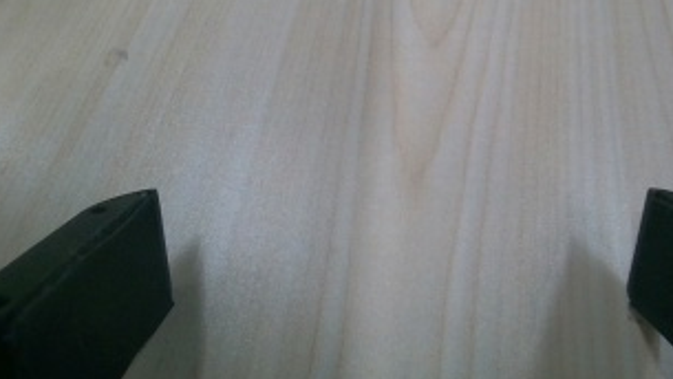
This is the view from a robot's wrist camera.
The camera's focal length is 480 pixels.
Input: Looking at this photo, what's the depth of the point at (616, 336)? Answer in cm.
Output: 9.3 cm
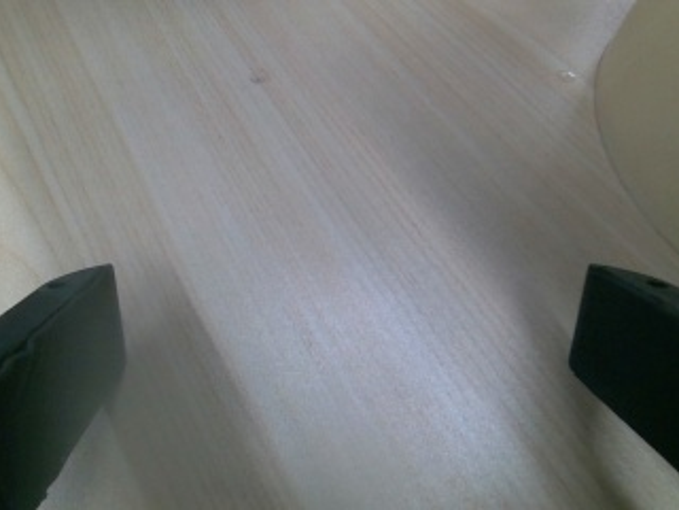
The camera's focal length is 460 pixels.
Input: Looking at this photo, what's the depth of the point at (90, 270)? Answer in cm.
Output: 7.2 cm
